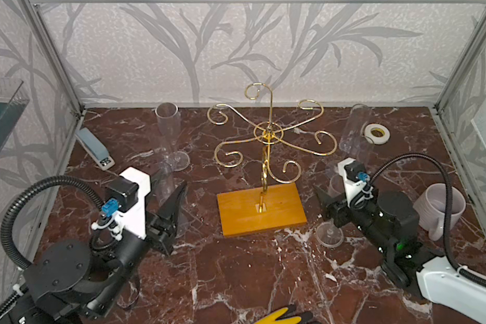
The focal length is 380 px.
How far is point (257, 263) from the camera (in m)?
0.906
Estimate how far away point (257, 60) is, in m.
1.149
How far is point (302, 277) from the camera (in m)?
0.890
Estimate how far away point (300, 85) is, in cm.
122.9
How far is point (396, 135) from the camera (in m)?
1.162
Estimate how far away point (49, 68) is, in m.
1.110
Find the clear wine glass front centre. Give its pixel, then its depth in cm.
(352, 143), 100.1 cm
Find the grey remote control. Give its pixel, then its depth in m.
(99, 154), 1.060 m
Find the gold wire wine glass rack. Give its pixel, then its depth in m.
(226, 156), 1.108 m
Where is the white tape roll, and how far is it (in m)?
(382, 140), 1.151 m
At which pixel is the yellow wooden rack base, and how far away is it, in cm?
(241, 212), 97.7 cm
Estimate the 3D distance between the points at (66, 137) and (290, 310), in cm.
86.1
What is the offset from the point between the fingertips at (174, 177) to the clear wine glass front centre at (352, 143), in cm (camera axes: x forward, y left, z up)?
42.3, -38.9, 4.5
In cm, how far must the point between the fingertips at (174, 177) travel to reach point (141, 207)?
11.2
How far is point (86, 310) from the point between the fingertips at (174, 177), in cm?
20.8
